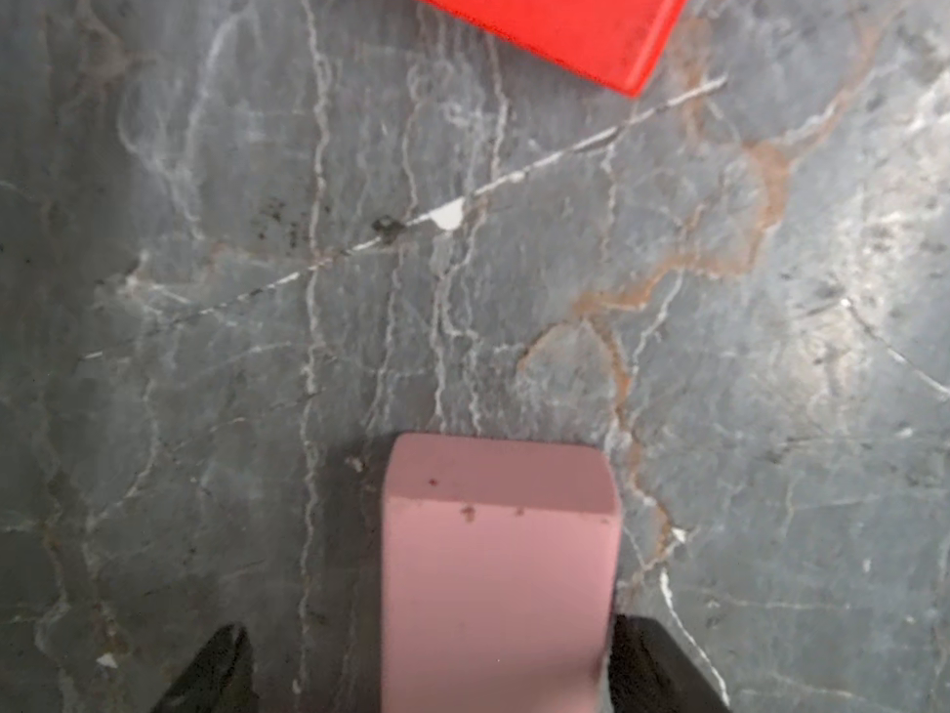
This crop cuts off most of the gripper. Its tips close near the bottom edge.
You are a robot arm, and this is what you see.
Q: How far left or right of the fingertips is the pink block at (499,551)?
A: right: 0.008 meters
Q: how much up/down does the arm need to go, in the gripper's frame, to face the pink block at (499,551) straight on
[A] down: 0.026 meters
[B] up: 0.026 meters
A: [B]
